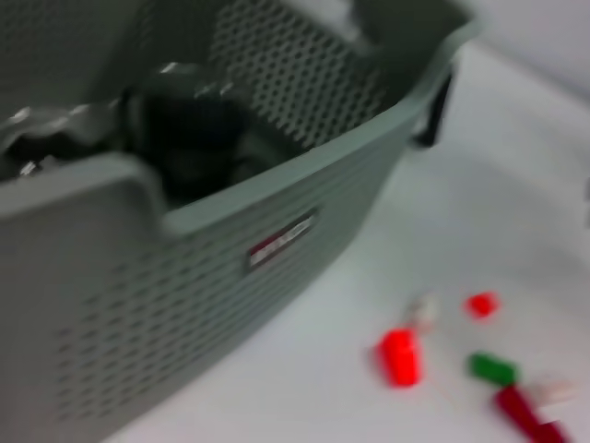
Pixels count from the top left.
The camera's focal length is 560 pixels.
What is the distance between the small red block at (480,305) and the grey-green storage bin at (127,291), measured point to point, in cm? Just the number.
31.0

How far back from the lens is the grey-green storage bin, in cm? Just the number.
20.2

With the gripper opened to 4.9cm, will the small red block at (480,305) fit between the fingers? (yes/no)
Yes.

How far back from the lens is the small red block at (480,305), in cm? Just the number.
43.2

